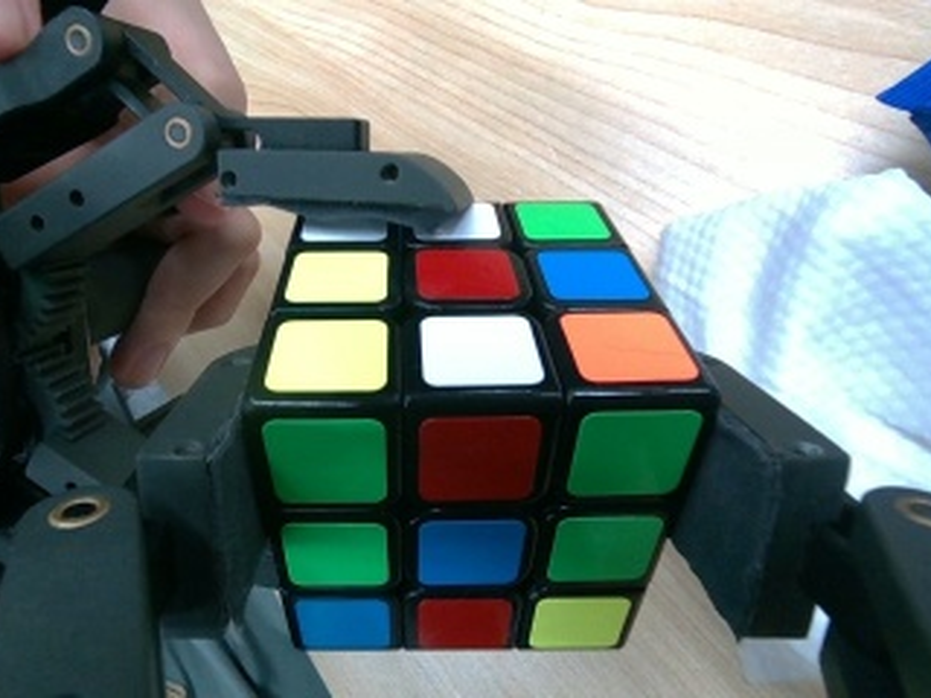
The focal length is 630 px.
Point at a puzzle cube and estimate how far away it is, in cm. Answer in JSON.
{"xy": [481, 405], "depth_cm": 7.2}
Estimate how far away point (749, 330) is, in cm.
16.1
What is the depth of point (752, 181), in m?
0.176
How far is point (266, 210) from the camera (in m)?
0.294
